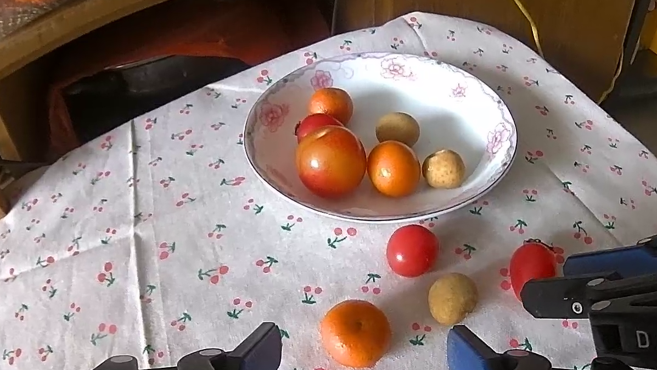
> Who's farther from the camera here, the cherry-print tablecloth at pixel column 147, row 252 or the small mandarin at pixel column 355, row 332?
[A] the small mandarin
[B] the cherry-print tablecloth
B
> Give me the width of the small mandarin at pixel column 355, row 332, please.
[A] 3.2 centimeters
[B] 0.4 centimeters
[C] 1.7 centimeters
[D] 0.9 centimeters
A
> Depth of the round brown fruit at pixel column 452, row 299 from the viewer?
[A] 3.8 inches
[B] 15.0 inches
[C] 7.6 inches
C
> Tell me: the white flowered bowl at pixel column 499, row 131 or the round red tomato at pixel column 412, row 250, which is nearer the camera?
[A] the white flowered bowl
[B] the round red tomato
B
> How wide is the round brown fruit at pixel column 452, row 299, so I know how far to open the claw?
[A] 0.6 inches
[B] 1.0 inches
B
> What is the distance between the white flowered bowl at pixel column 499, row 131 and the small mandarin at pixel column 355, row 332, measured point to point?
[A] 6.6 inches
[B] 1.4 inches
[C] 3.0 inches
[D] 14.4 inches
A
